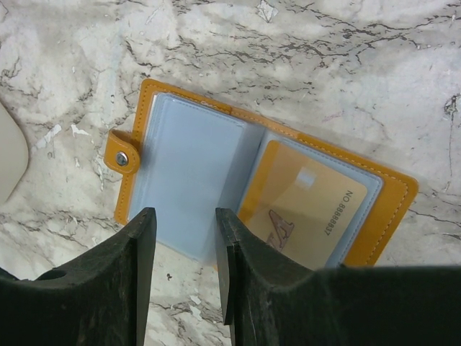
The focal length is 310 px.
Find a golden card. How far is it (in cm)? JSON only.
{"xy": [302, 201], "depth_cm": 15.8}
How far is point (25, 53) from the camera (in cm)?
24.4
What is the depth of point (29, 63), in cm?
24.5
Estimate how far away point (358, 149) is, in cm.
15.9
